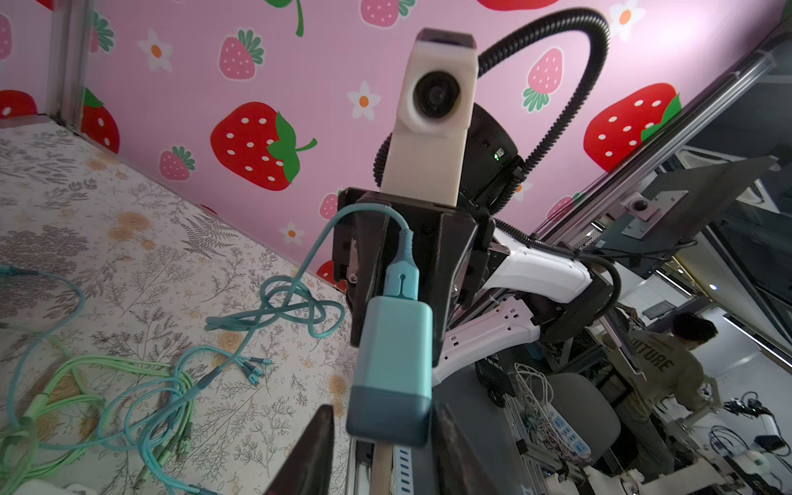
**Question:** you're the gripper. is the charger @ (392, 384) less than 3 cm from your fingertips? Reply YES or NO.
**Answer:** YES

